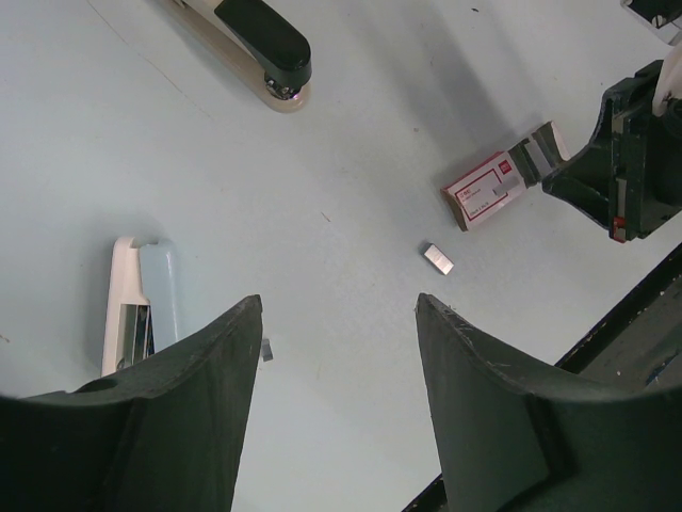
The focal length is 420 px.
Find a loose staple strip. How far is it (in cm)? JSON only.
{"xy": [437, 258], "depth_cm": 34.8}
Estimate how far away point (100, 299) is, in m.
0.301
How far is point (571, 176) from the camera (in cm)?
31.1
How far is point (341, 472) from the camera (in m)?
0.344
